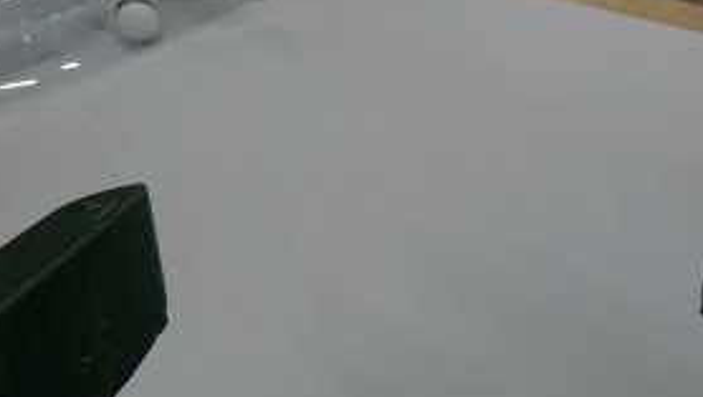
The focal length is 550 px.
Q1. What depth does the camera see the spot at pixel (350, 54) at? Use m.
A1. 0.36 m

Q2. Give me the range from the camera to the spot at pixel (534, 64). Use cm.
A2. 34 cm

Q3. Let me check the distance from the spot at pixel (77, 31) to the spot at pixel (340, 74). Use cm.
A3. 21 cm

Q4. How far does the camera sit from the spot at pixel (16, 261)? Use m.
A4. 0.07 m

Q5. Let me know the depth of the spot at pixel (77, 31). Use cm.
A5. 42 cm

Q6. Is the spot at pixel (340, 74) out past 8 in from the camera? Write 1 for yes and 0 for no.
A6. 1

